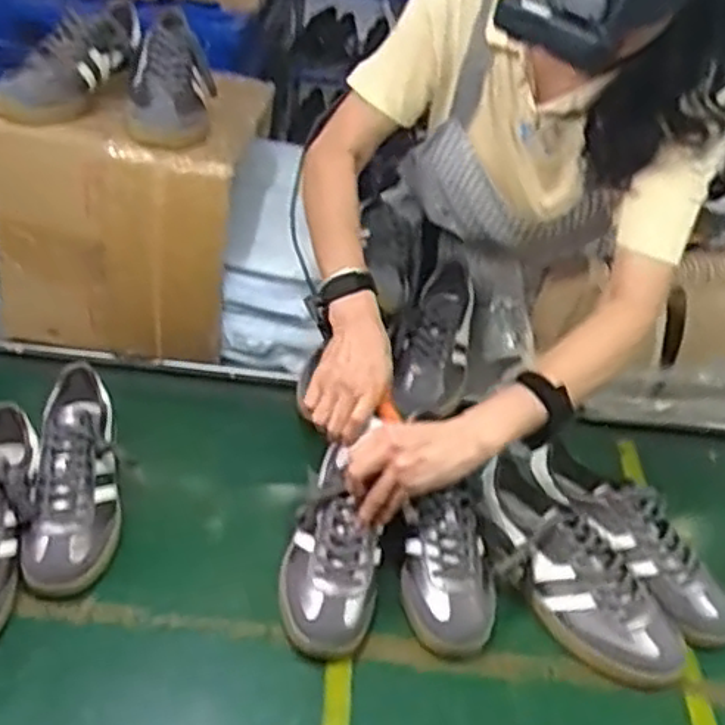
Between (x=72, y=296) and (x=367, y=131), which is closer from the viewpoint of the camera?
(x=367, y=131)

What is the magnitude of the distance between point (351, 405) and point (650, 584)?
1.180ft

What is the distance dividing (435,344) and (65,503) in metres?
0.48

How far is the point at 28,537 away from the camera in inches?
32.76

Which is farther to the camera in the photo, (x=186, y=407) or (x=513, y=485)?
(x=186, y=407)

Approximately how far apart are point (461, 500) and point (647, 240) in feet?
1.09

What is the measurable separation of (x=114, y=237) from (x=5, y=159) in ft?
0.45

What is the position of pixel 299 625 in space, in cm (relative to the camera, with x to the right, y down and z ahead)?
(-6.0, 25.4, 81.7)

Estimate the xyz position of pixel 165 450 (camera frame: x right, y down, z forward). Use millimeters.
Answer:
(-269, 120, 1162)

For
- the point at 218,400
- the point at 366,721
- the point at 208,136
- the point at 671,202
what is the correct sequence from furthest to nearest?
the point at 218,400
the point at 208,136
the point at 671,202
the point at 366,721

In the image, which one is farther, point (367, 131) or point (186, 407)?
point (186, 407)

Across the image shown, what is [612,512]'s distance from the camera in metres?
0.91

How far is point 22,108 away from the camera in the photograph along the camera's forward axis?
0.94 meters

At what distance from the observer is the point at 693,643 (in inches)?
34.75

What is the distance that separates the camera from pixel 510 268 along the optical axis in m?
1.15

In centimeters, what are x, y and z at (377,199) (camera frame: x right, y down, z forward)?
(2.0, -22.1, 117.8)

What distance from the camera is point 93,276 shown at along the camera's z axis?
1.01m

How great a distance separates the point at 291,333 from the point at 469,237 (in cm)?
26.5

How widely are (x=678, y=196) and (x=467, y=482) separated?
1.182 ft

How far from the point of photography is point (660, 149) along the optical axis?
0.87 meters

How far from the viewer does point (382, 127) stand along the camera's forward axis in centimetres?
92.7

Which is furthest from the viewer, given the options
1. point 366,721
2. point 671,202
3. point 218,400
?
point 218,400

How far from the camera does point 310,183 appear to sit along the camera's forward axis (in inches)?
40.16
